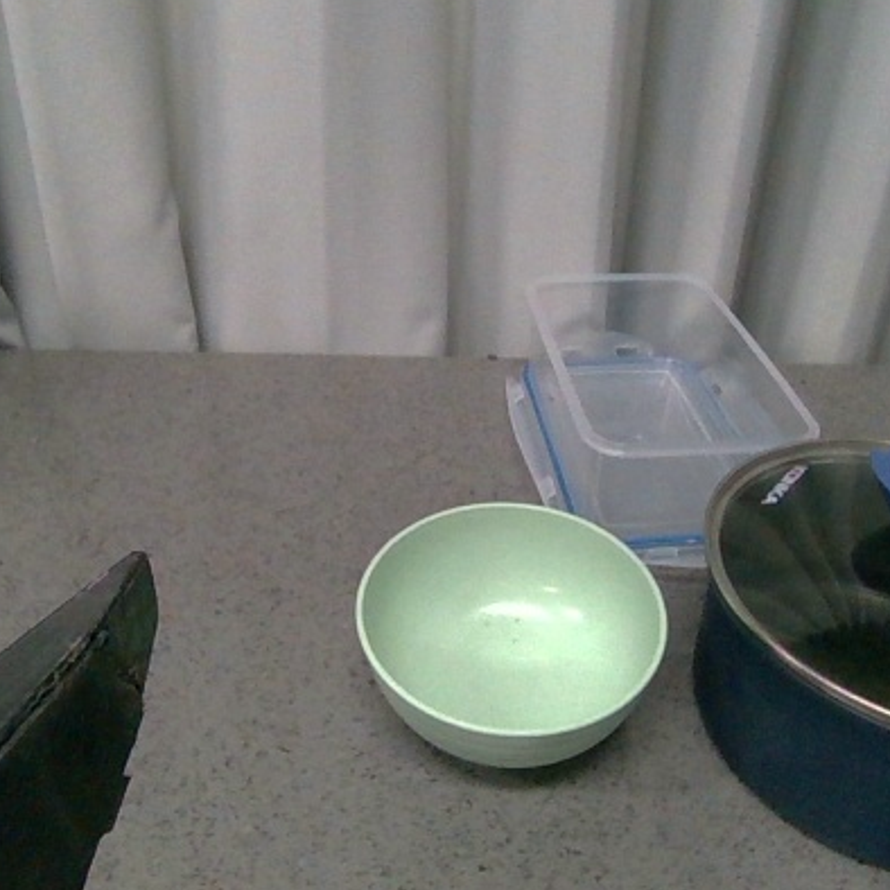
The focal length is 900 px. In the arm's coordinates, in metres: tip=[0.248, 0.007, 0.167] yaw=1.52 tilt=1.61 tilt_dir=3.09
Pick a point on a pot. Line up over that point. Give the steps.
Pot: pixel (793, 746)
Going straight down, the gripper lands: below the image
Gap right in the image ≈ 0.125 m
Gap up in the image ≈ 0.159 m
Image right, in the arm's axes = (cos(yaw), sin(yaw)) = (cos(1.52), sin(1.52)) = (0.051, 0.999)
Image up, in the arm's axes = (-sin(yaw), cos(yaw)) = (-0.999, 0.051)
Move = gap right × image right + gap up × image up = 0.125 × (0.051, 0.999) + 0.159 × (-0.999, 0.051) = (-0.152, 0.133) m
Target = tip + move = (0.248, 0.007) + (-0.152, 0.133) = (0.096, 0.140) m
Length of the move = √((-0.152)² + 0.133²) = 0.202 m
Lined up before moving (within 0.02 m)? 0.202 ≥ 0.02, so no
